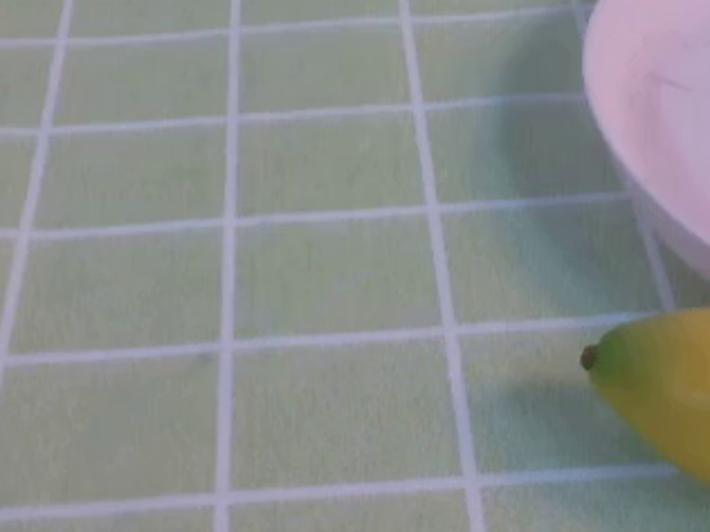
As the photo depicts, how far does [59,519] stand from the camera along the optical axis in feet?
0.849

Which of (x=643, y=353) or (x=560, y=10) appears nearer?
(x=643, y=353)

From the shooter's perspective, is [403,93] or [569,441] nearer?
[569,441]

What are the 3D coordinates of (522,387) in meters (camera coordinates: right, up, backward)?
(0.034, -0.025, -0.276)

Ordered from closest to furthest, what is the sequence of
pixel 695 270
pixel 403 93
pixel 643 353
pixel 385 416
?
pixel 643 353
pixel 385 416
pixel 695 270
pixel 403 93

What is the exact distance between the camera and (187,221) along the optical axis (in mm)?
317

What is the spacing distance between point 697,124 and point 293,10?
11.9 centimetres

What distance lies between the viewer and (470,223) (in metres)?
0.312

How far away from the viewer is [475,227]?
0.311m

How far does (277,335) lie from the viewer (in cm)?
29.0

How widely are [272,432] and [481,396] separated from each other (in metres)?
0.043

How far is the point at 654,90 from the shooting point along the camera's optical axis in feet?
1.110

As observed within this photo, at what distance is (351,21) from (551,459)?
0.158 metres

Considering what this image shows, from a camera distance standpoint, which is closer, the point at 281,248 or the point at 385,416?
the point at 385,416

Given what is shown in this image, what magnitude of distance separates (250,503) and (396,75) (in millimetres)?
139

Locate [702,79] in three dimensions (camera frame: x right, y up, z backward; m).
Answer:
(0.088, 0.047, -0.342)

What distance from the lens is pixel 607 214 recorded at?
312 mm

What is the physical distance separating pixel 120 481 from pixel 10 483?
2.1cm

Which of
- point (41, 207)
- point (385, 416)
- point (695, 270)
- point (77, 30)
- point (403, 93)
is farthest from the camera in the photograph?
point (77, 30)

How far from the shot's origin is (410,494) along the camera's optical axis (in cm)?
25.8

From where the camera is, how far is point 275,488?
0.858 feet

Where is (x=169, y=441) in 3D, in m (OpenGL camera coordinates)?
(-0.037, -0.035, -0.271)

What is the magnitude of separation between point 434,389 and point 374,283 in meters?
0.034
